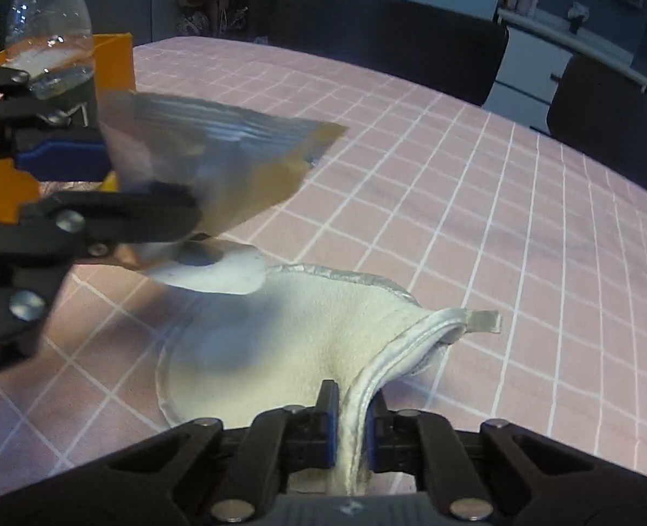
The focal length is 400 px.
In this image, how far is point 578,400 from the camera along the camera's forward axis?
0.708ft

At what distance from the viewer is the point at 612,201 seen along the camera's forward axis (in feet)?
1.35

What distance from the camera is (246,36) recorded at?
2.64 metres

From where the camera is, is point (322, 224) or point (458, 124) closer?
point (322, 224)

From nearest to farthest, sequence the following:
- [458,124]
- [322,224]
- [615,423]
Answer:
[615,423]
[322,224]
[458,124]

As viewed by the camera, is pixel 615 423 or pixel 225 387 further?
pixel 615 423

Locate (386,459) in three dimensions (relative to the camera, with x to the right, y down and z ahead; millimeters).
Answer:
(15, 48, 91)

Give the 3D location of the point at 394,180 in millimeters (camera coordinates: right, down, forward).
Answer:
(63, -76, 364)

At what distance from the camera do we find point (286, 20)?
632 millimetres

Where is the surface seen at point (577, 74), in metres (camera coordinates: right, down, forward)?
(0.399, -0.317, 0.515)

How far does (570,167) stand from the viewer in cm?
44.8

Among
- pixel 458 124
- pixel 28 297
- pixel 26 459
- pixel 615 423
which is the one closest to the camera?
pixel 28 297

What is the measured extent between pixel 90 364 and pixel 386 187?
273 mm

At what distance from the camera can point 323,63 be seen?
1.917 ft

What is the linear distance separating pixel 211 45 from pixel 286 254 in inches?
21.41

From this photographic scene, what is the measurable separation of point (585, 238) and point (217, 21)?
2.81m

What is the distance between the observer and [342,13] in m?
0.60

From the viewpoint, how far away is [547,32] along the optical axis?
1354mm

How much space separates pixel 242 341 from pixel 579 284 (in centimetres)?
27.4

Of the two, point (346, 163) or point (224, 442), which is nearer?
point (224, 442)

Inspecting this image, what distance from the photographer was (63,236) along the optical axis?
0.08 meters

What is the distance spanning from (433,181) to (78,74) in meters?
0.31

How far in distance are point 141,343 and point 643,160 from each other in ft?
2.25
